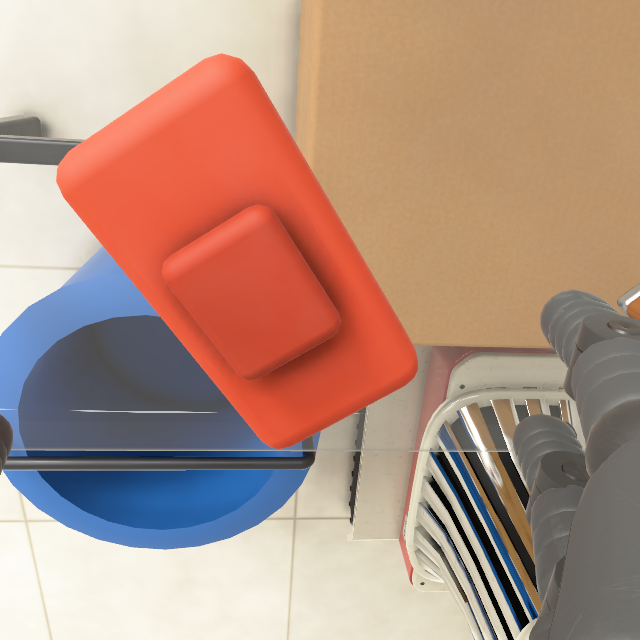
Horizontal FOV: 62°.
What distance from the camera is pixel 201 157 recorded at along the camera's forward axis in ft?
0.513

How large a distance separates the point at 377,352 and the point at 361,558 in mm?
1268

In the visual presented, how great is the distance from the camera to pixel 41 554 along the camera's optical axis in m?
1.228

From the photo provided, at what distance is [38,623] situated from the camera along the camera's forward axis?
51.99 inches

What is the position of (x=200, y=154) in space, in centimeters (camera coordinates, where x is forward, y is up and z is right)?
(15.6, 4.8, -3.5)

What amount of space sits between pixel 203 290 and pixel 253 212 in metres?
0.028

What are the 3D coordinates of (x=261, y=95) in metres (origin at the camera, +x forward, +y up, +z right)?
(0.156, 0.066, -0.017)

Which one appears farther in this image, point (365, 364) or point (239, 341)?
point (365, 364)

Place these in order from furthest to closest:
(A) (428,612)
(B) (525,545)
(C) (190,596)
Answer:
(A) (428,612) → (C) (190,596) → (B) (525,545)

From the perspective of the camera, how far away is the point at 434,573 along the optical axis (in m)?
0.921

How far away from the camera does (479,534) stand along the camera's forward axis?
0.745 metres

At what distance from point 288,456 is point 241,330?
1.950 ft

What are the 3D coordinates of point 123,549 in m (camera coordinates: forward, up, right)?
(1.241, -0.535, -0.458)

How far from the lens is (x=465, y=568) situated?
2.579 ft

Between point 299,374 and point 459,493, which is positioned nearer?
point 299,374

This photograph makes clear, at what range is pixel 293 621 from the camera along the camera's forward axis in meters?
1.390

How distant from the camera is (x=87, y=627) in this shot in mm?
1340

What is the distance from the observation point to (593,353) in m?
0.102

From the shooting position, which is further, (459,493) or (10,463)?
(459,493)

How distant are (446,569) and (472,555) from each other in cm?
10.1

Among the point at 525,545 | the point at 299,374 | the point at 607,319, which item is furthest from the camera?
the point at 525,545

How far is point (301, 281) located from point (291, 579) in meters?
1.338

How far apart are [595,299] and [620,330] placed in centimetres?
2.1
